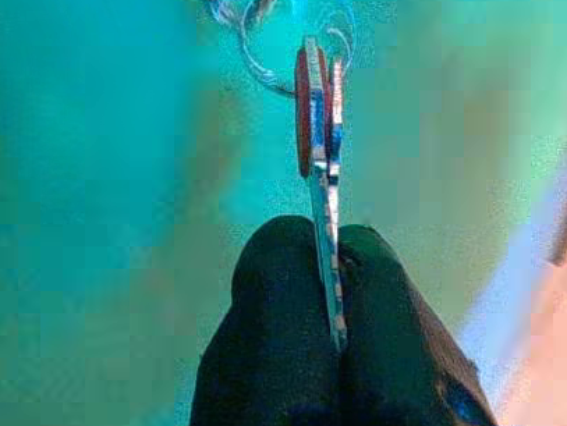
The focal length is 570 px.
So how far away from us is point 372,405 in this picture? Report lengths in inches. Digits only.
2.4
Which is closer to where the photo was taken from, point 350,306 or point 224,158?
point 350,306
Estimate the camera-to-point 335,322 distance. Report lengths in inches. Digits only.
2.7
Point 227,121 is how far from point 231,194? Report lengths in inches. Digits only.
0.6
